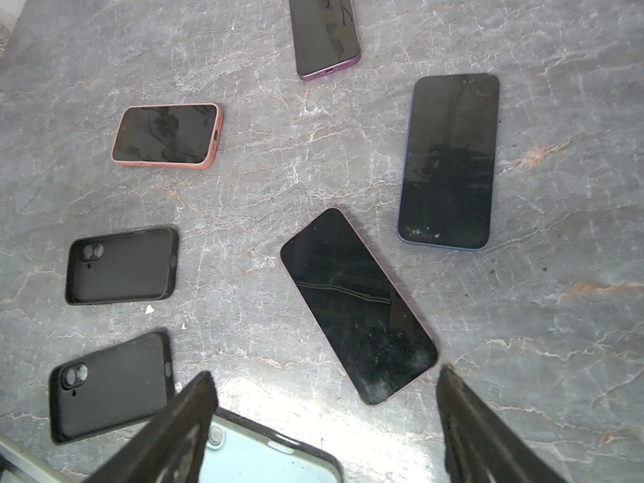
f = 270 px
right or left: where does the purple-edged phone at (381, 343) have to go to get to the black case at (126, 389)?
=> left
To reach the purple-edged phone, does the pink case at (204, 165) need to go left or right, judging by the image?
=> right
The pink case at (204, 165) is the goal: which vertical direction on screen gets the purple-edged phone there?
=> up
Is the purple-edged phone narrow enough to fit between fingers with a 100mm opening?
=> yes
